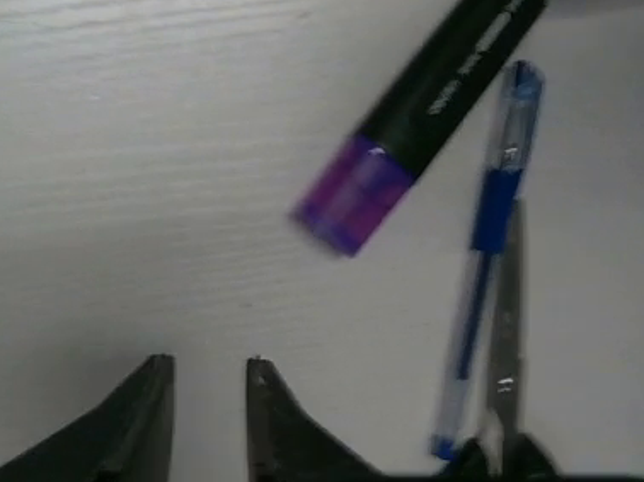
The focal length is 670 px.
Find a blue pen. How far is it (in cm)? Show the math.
Position in the image: (523, 82)
Edges: (447, 458), (527, 62)
Apparent size = √((527 − 447)² + (458 − 62)²) = 404 px
True size ≈ 14.9 cm
Distance from the camera = focal length × true size / apparent size = 670 × 14.9 / 404 = 24.7 cm
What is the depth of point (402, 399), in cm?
25.7
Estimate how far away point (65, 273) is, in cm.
22.0
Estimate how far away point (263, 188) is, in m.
0.22
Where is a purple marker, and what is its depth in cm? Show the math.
Position in the image: (409, 125)
Edges: (395, 83), (453, 130)
Apparent size = √((453 − 395)² + (130 − 83)²) = 75 px
True size ≈ 2.4 cm
Distance from the camera = focal length × true size / apparent size = 670 × 2.4 / 75 = 21.4 cm
